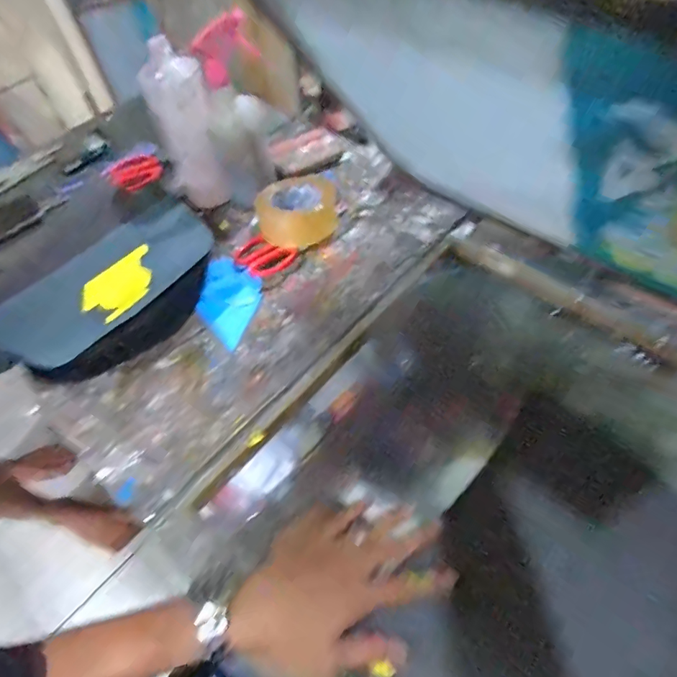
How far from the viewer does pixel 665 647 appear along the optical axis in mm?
357

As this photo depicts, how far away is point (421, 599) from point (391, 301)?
347mm

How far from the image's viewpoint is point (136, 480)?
0.472 m

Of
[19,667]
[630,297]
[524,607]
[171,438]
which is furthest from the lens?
[630,297]

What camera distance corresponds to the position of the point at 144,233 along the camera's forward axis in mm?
622

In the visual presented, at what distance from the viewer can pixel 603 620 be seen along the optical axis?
372mm

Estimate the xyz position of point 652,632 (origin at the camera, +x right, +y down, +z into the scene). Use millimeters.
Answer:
(258, 242, 364)

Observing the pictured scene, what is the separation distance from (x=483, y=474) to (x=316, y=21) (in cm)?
50.1

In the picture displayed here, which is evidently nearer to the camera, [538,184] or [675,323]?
[675,323]

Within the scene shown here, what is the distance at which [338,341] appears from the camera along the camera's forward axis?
1.841ft

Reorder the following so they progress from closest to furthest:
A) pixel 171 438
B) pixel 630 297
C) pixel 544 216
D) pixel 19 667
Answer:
pixel 19 667 < pixel 171 438 < pixel 630 297 < pixel 544 216

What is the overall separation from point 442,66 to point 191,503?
59.3cm

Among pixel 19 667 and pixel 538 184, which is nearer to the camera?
pixel 19 667

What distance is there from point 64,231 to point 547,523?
82.8cm

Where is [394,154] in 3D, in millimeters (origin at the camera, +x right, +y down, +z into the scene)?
(78, -259, 609)

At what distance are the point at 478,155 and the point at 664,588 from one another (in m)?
0.532

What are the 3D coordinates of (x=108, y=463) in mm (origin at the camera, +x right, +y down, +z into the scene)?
(-258, 140, 483)

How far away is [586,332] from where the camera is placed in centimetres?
54.7

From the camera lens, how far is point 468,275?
0.610 m

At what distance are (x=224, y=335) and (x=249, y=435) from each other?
145 mm

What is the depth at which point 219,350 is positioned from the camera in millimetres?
554

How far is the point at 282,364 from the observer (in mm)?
539

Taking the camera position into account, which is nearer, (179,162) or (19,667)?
(19,667)
